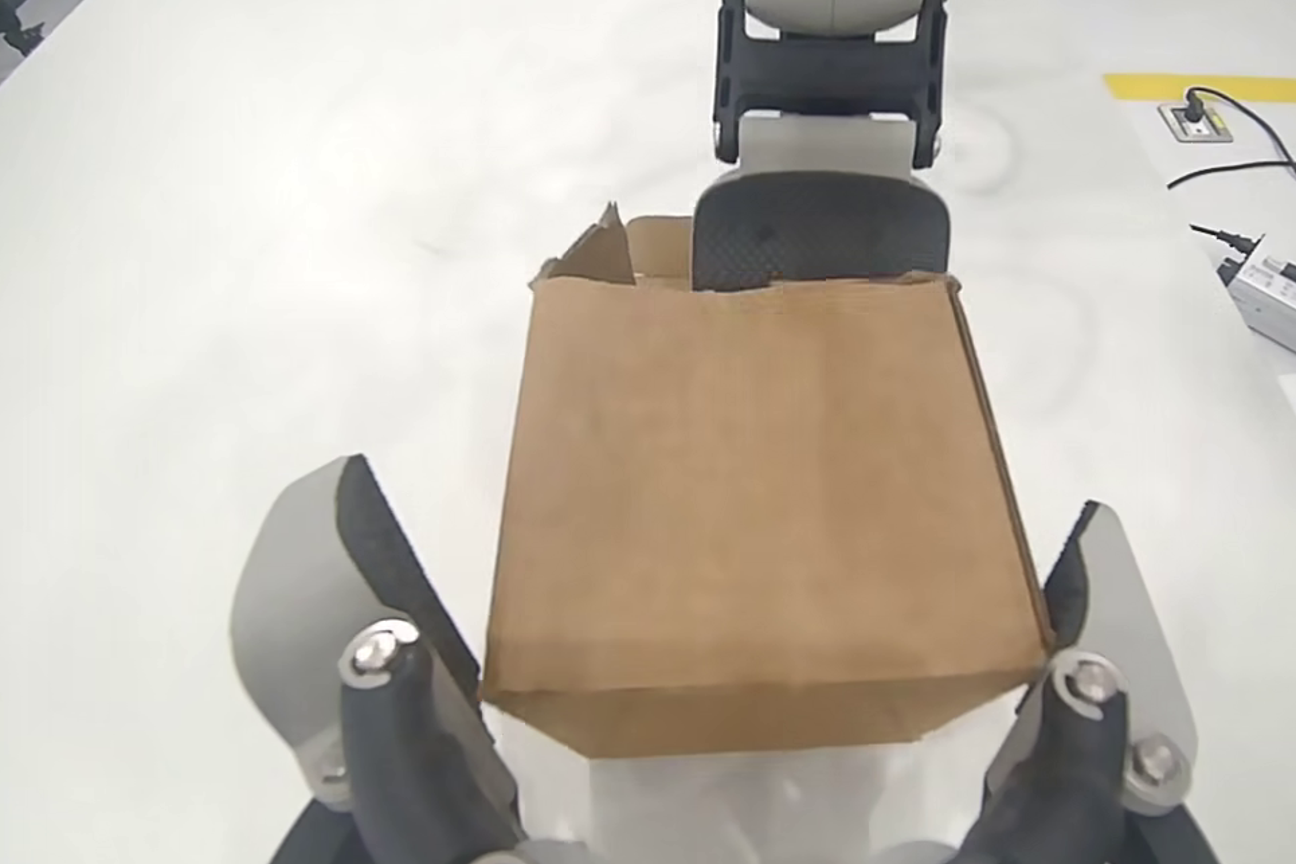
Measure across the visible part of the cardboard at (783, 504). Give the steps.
Real span ≈ 8.3 cm
Edges: (509, 469), (1022, 536)
Span in pixels = √((1022 - 509)² + (536 - 469)²) = 517 px
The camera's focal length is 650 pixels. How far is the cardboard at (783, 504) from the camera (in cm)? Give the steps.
Distance from the camera = focal length × real span / span in pixels = 650 × 8.3 / 517 = 10.4 cm
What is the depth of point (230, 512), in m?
0.188
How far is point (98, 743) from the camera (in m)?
0.154
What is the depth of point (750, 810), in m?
0.151
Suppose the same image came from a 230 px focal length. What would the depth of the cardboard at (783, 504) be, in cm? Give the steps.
Distance from the camera = focal length × real span / span in pixels = 230 × 8.3 / 517 = 3.7 cm
